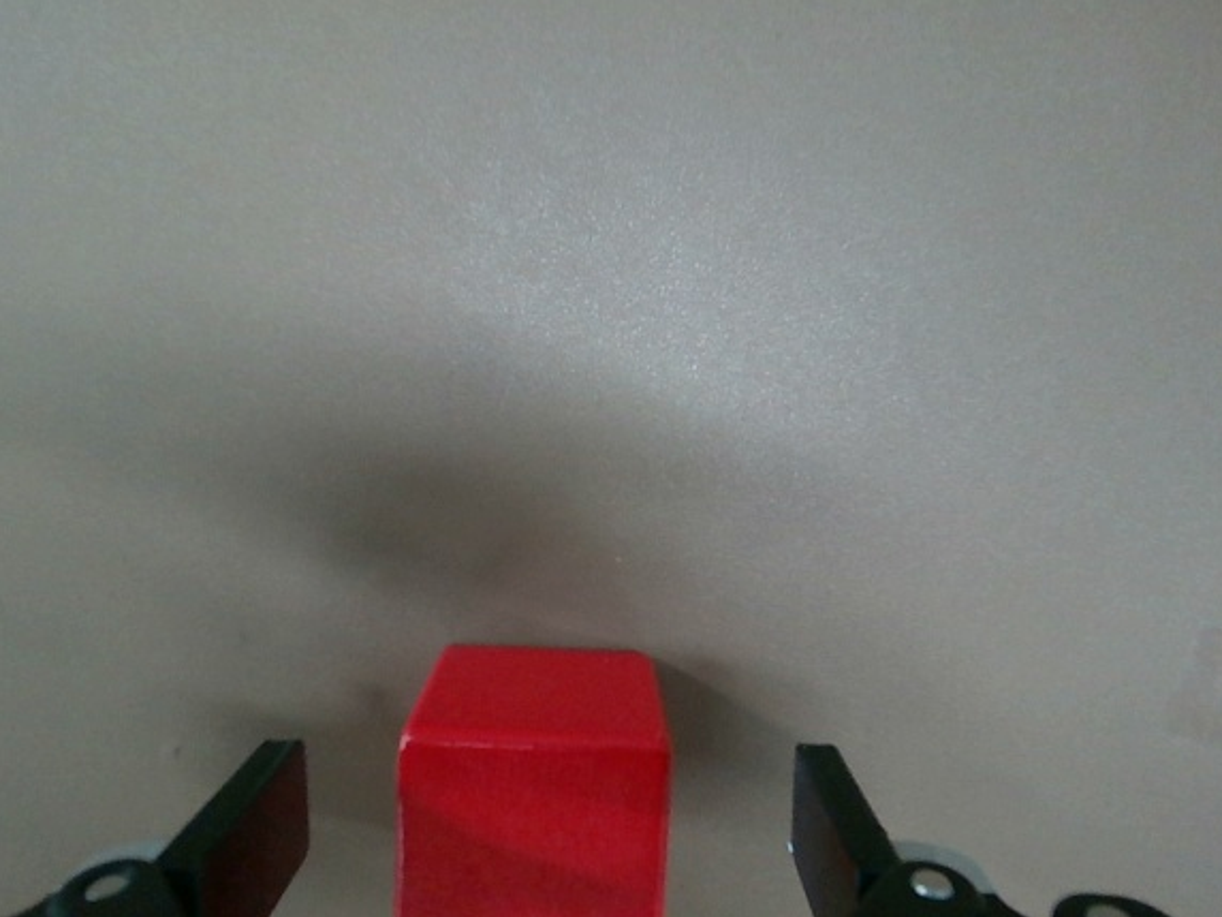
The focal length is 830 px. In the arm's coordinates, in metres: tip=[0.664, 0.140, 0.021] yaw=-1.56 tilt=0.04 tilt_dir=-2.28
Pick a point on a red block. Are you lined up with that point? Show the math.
Red block: at (535, 751)
Where the gripper would land: (552, 762)
Offset right in the image ≈ -0.003 m
Offset up in the image ≈ 0.011 m
Image right, in the arm's axes = (cos(yaw), sin(yaw)) = (cos(-1.56), sin(-1.56)) = (0.011, -1.000)
Image up, in the arm's axes = (-sin(yaw), cos(yaw)) = (1.000, 0.011)
Move = offset right × image right + offset up × image up = -0.003 × (0.011, -1.000) + 0.011 × (1.000, 0.011) = (0.011, 0.003) m
New position = tip + move = (0.664, 0.140) + (0.011, 0.003) = (0.675, 0.143) m
Distance to move = √(0.011² + 0.003²) = 0.011 m
Lined up (within 0.02 m)? 0.011 < 0.02, so yes
